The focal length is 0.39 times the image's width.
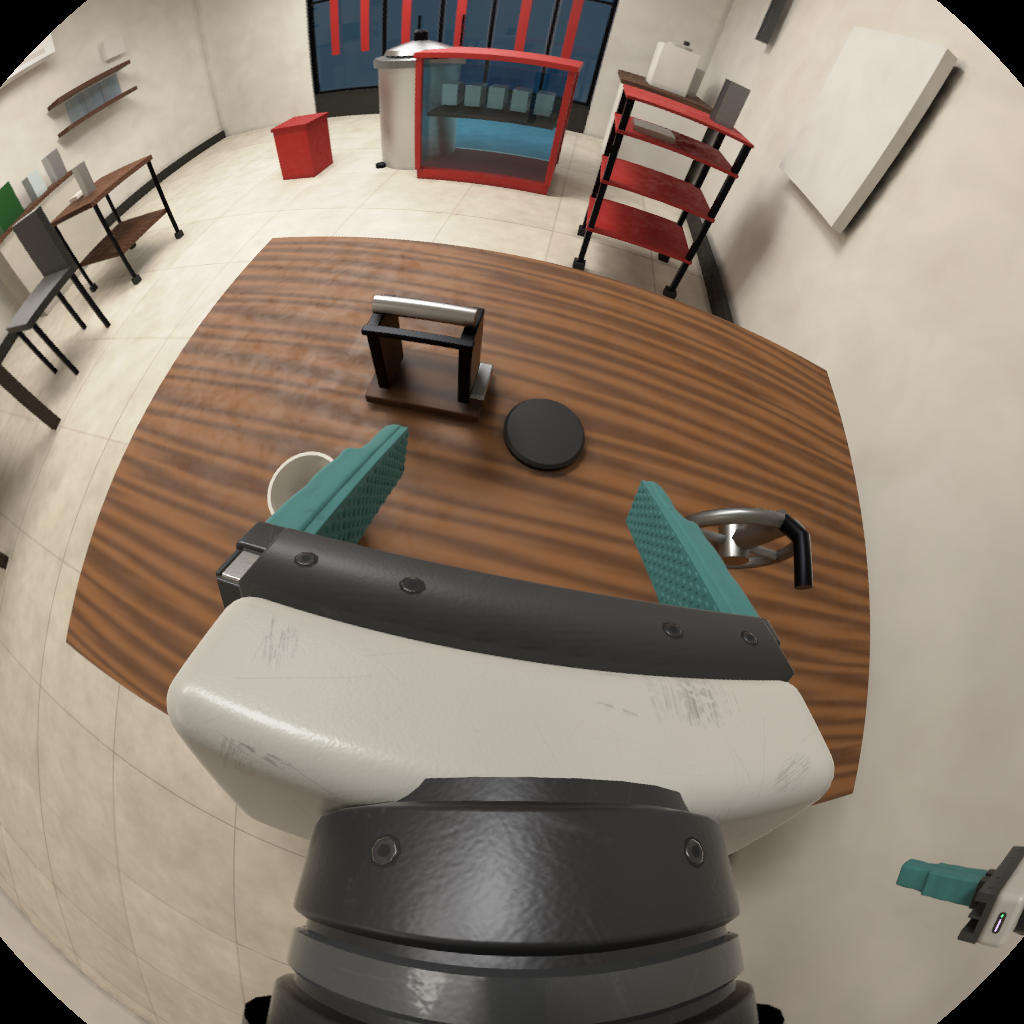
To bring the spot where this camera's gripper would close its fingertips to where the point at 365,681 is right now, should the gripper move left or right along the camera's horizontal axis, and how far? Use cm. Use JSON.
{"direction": "left", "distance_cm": 2.4}

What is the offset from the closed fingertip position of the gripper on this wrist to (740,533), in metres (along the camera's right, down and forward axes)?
(0.204, 0.036, 0.141)

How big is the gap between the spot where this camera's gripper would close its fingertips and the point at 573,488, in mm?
303

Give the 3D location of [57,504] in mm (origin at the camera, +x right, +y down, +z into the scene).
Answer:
(-2147, -35, 1005)

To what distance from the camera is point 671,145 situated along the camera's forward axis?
1045 millimetres

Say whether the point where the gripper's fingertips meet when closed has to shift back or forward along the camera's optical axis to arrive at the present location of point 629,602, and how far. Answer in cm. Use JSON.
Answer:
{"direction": "back", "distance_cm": 10.7}

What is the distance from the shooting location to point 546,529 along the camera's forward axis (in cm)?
45.7

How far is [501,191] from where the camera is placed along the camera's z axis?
2029 mm

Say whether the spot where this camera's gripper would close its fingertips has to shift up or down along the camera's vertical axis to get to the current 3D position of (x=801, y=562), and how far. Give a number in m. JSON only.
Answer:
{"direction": "down", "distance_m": 0.055}

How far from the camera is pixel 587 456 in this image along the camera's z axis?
0.498 metres

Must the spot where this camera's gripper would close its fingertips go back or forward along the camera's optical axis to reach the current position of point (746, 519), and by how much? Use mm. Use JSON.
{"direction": "forward", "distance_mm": 100}

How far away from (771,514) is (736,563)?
8.4 cm

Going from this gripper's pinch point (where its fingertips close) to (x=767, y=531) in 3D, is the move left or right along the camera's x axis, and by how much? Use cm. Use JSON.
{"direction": "right", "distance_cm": 21.2}

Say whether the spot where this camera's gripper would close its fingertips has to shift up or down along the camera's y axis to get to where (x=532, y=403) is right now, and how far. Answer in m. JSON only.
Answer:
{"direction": "up", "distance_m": 0.122}

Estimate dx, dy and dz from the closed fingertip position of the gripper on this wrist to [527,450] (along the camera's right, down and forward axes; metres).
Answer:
(0.014, -0.057, 0.291)

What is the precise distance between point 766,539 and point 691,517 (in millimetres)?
73

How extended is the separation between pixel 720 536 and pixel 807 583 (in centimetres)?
10.8

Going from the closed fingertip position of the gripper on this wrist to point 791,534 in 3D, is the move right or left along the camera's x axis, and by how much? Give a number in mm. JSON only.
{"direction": "right", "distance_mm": 218}

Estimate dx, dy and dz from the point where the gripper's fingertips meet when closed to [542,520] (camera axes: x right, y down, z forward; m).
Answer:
(0.030, 0.027, 0.275)

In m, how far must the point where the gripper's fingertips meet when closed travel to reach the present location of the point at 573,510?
0.293
